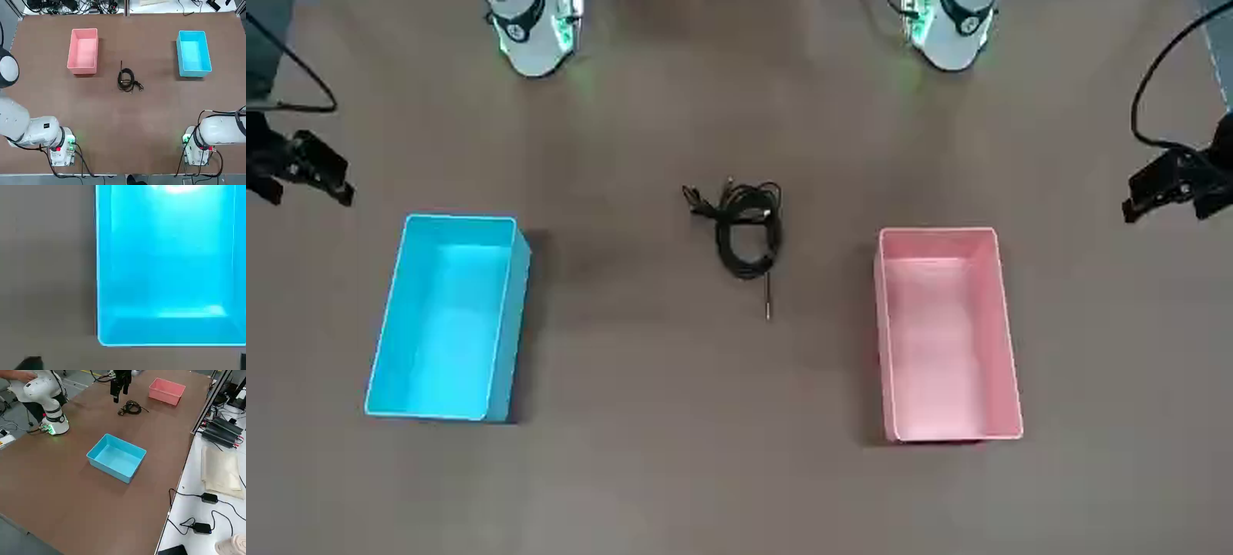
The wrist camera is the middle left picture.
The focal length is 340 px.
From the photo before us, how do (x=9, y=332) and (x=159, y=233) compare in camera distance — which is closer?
(x=159, y=233)

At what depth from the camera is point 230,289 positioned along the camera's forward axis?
59.1cm

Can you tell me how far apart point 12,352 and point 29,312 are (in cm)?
8.3

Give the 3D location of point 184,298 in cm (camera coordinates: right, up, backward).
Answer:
(11.4, -3.6, -60.9)

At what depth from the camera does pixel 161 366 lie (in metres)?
0.64

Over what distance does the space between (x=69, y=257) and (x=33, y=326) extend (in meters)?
0.14

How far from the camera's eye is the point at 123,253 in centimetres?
60.2

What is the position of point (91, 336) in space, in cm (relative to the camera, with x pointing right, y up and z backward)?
(-5.6, -10.7, -64.0)

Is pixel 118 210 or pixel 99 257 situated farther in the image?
pixel 118 210

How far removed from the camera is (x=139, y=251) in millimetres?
599

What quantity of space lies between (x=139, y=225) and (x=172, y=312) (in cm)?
17.0

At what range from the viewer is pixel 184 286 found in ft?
1.98

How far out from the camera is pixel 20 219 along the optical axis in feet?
1.98

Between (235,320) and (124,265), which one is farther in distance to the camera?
(124,265)

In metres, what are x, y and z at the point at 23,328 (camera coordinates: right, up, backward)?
(-0.178, -0.090, -0.647)

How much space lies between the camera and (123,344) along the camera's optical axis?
541mm

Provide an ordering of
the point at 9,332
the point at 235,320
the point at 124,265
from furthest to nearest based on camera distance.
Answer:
the point at 9,332 → the point at 124,265 → the point at 235,320

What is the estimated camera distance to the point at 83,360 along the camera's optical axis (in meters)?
0.65

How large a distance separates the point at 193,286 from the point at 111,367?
0.705 ft

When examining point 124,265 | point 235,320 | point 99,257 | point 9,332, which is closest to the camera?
point 99,257

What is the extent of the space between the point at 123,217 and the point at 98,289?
14.3 centimetres

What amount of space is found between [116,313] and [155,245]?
14.3 cm

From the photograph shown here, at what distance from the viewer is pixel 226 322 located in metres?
0.57
